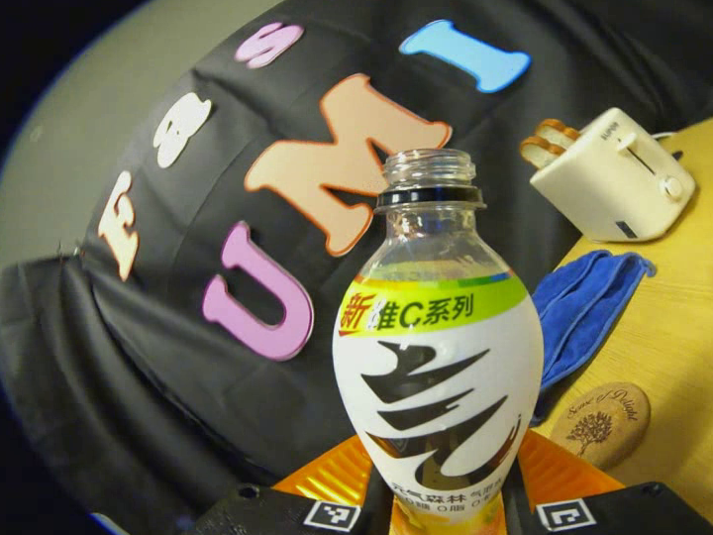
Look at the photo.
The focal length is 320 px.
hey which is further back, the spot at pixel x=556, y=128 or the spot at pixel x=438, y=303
The spot at pixel x=556, y=128.
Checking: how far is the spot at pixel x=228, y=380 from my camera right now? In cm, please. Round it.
66 cm.
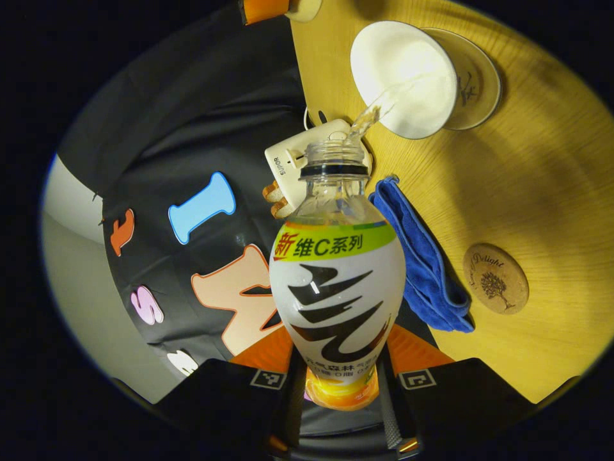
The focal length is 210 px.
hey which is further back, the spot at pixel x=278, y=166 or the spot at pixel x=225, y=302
The spot at pixel x=225, y=302.
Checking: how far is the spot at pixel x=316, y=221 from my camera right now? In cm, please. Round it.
8 cm.
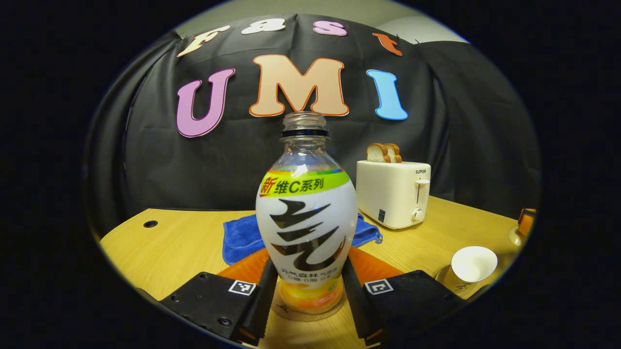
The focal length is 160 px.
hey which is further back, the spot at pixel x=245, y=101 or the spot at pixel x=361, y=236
The spot at pixel x=245, y=101.
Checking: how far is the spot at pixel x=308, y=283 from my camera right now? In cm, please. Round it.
9 cm.
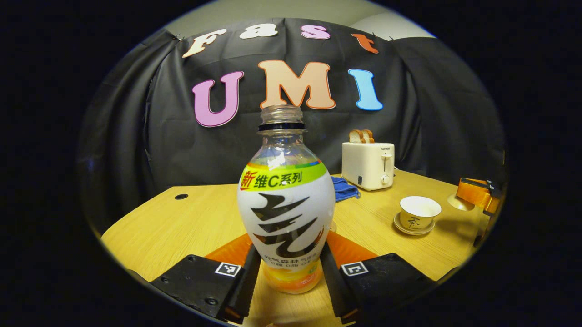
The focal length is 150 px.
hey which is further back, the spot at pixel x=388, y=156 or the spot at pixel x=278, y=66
The spot at pixel x=278, y=66.
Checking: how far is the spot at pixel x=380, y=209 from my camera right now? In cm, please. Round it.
28 cm.
